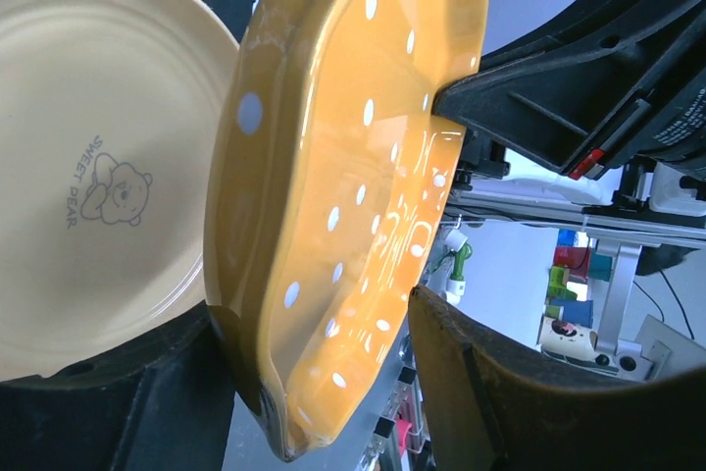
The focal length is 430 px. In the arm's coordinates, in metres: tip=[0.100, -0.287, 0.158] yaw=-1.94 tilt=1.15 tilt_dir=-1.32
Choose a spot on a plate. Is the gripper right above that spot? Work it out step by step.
Plate: at (76, 85)
Spot straight below the gripper: (94, 234)
Offset right in the picture ~ 0.002 m
Offset up in the picture ~ 0.070 m
Picture right, in the arm's axes = (cos(yaw), sin(yaw)) = (cos(-1.94), sin(-1.94)) = (-0.361, -0.933)
Picture up, in the arm's axes = (-sin(yaw), cos(yaw)) = (0.933, -0.361)
Move = offset right * picture right + offset up * picture up = 0.002 * (-0.361, -0.933) + 0.070 * (0.933, -0.361) = (0.065, -0.027) m
New position = tip + move = (0.100, -0.287) + (0.065, -0.027) = (0.165, -0.314) m
Distance to move = sqrt(0.065**2 + (-0.027)**2) = 0.070 m
Lined up (within 0.02 m)? 0.070 >= 0.02, so no
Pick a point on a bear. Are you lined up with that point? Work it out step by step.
Bear: at (120, 186)
Spot straight below the gripper: (94, 234)
Offset right in the picture ~ 0.017 m
Offset up in the picture ~ 0.022 m
Picture right, in the arm's axes = (cos(yaw), sin(yaw)) = (cos(-1.94), sin(-1.94)) = (-0.361, -0.933)
Picture up, in the arm's axes = (-sin(yaw), cos(yaw)) = (0.933, -0.361)
Move = offset right * picture right + offset up * picture up = 0.017 * (-0.361, -0.933) + 0.022 * (0.933, -0.361) = (0.014, -0.024) m
New position = tip + move = (0.100, -0.287) + (0.014, -0.024) = (0.114, -0.311) m
Distance to move = sqrt(0.014**2 + (-0.024)**2) = 0.028 m
Lined up (within 0.02 m)? 0.028 >= 0.02, so no
